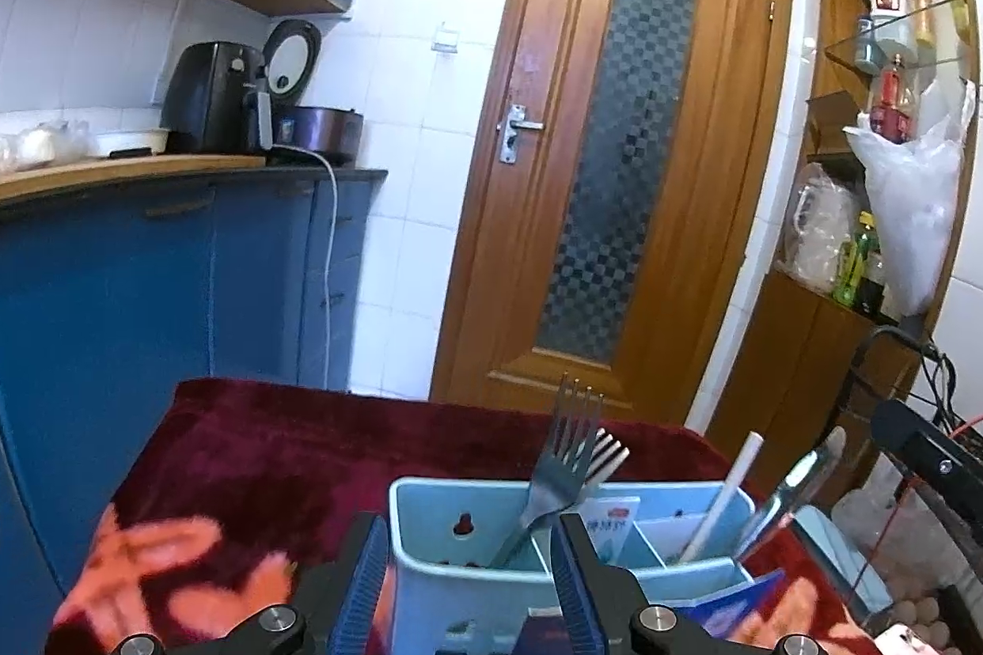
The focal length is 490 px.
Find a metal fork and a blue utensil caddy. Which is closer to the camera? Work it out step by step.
Metal fork: pixel (564, 465), depth ≈ 21.2 cm
Blue utensil caddy: pixel (459, 619), depth ≈ 17.2 cm
Depths: 17.2 < 21.2
Answer: blue utensil caddy
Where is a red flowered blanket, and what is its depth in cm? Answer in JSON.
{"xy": [248, 486], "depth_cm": 32.5}
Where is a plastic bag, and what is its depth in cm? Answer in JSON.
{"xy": [820, 222], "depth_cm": 96.5}
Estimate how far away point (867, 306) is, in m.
0.771
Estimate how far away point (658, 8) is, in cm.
101.6
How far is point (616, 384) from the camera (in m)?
1.531
